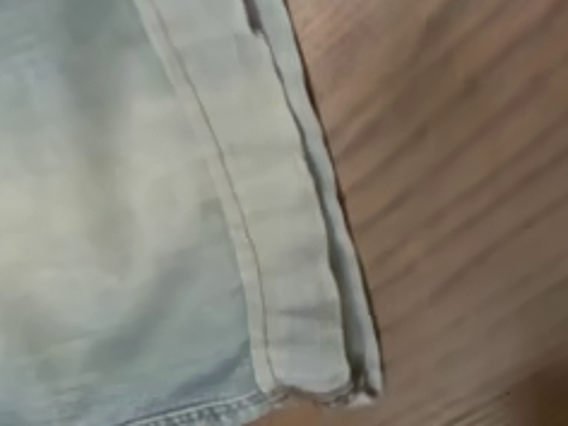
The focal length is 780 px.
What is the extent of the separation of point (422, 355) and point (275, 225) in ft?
0.210

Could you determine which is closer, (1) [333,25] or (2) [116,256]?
(1) [333,25]

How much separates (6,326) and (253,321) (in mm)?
105

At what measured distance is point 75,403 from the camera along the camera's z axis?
11.54 inches

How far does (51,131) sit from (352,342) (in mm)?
124

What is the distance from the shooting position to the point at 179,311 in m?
0.271

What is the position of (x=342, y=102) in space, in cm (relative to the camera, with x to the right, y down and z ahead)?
(1.6, -3.3, 24.4)

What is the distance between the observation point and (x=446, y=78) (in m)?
0.237

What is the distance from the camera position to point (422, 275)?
0.258 metres

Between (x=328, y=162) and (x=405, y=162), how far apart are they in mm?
23

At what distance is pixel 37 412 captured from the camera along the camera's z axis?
30.1cm

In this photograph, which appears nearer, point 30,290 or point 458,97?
point 458,97

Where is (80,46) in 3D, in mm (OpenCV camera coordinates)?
(-67, -55, 250)

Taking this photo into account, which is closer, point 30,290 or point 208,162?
point 208,162

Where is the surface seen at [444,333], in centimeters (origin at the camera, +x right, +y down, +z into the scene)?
(4.9, 3.8, 26.3)

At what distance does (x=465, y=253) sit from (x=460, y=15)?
7.1 cm

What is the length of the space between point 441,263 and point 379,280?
2.0cm

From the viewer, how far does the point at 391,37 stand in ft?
0.771

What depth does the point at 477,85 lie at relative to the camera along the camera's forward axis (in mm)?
235

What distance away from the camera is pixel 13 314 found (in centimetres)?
29.3

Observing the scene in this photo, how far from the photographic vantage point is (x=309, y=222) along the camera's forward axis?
25.3cm
